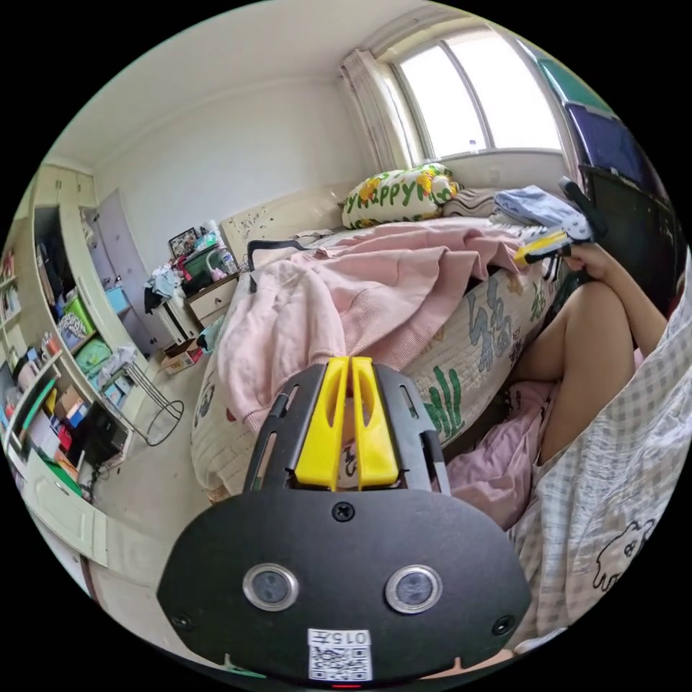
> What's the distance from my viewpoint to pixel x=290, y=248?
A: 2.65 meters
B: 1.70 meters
B
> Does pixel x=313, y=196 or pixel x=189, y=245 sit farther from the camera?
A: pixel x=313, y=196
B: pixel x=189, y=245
A
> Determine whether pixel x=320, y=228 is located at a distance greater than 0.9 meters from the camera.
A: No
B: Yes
B
